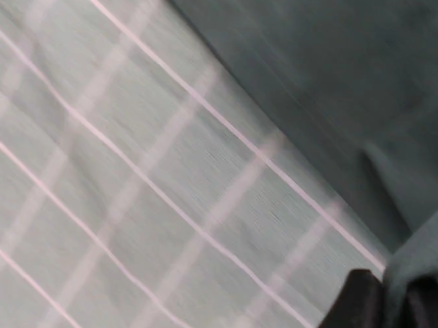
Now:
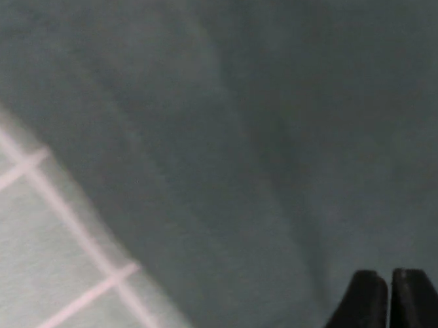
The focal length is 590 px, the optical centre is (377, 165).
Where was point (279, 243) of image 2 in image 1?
out of view
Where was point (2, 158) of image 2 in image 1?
out of view
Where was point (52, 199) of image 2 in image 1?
[111, 2]
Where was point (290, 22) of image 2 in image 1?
out of view
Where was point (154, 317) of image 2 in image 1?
[175, 61]
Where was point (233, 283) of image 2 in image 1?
[211, 27]
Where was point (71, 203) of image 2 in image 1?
[120, 2]
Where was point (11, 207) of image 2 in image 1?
[92, 12]
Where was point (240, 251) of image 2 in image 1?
[211, 4]
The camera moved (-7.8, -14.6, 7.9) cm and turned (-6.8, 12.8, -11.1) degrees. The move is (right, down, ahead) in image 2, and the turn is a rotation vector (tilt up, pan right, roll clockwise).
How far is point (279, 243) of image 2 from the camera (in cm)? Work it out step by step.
Same point in image 1: out of view, so can't triangulate
Estimated depth ≈ 15.9 cm
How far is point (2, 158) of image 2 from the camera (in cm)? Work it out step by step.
Same point in image 1: out of view, so can't triangulate
Estimated depth ≈ 15.5 cm
